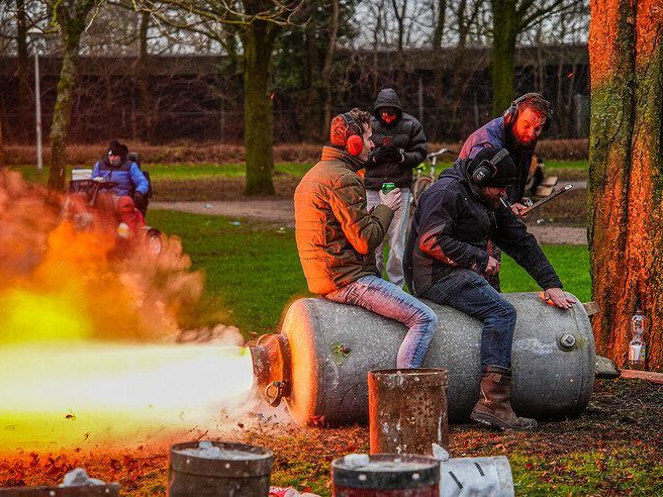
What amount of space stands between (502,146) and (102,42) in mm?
42416

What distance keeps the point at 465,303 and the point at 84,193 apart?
415 inches

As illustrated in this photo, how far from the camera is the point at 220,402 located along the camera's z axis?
29.0 feet

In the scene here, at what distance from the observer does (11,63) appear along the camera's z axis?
56.4 m

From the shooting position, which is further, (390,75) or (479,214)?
(390,75)

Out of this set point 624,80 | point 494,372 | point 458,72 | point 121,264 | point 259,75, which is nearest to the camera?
point 494,372

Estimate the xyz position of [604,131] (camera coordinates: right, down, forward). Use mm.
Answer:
(2341, -999, 10364)

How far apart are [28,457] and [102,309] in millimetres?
6612

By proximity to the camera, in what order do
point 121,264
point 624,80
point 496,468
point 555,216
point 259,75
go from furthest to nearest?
point 259,75, point 555,216, point 121,264, point 624,80, point 496,468

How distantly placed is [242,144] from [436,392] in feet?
159

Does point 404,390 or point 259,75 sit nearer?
point 404,390

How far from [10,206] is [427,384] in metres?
13.3

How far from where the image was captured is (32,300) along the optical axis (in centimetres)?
1358

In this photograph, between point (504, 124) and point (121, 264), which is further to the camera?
point (121, 264)

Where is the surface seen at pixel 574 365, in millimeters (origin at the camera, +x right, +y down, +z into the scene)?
(1682, 808, 8379)

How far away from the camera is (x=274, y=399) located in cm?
826

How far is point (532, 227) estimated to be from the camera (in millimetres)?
24423

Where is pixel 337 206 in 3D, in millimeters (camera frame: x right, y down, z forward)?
(37, -278, 8055)

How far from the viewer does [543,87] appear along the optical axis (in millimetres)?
58135

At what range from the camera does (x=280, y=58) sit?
184 feet

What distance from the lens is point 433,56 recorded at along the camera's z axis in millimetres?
57417

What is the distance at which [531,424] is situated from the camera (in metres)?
8.16

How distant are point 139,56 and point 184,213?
2981cm
